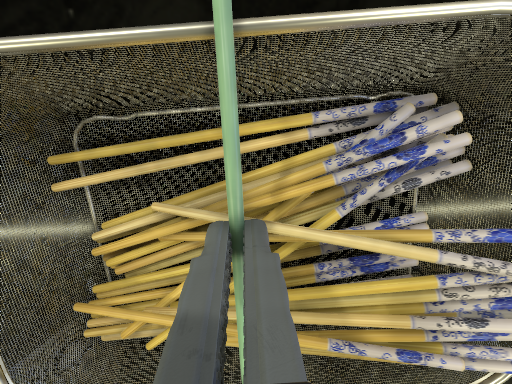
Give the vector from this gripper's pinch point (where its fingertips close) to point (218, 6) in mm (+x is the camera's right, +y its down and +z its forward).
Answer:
(-5, -96, -41)

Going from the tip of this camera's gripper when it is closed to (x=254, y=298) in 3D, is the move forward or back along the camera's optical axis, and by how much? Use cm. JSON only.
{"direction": "back", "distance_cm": 6.5}

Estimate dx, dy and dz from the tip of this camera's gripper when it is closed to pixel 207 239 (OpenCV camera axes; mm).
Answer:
(-13, -1, -22)

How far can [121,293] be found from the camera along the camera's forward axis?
24.3cm

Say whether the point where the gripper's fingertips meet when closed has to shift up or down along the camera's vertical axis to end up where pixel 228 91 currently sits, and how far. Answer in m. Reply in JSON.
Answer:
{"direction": "up", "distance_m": 0.066}

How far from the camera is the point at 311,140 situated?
235mm

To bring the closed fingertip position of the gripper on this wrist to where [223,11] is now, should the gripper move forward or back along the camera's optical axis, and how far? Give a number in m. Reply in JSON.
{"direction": "back", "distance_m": 0.041}

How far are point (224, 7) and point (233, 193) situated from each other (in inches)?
3.07

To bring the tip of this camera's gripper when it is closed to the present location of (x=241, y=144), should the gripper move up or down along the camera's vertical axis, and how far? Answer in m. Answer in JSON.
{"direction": "up", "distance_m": 0.054}

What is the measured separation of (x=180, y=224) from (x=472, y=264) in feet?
0.577

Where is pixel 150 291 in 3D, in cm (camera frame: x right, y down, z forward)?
(-8.2, 7.7, 24.4)

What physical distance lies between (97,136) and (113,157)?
1.7 centimetres

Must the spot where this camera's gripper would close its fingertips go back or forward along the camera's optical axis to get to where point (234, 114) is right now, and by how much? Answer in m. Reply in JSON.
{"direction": "back", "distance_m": 0.028}

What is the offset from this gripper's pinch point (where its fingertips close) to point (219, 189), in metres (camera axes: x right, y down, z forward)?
(-0.016, -0.024, 0.055)

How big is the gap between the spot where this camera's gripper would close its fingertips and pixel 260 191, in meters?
0.049

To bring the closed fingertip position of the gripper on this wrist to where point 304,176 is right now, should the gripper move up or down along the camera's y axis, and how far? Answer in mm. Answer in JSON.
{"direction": "up", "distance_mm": 32}

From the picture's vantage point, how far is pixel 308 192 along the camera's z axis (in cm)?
20.2

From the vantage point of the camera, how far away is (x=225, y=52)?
5.13 inches

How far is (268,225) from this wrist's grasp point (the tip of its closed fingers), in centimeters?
3.2

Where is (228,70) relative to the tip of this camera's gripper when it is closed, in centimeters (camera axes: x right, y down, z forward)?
(-0.2, -7.4, -3.4)
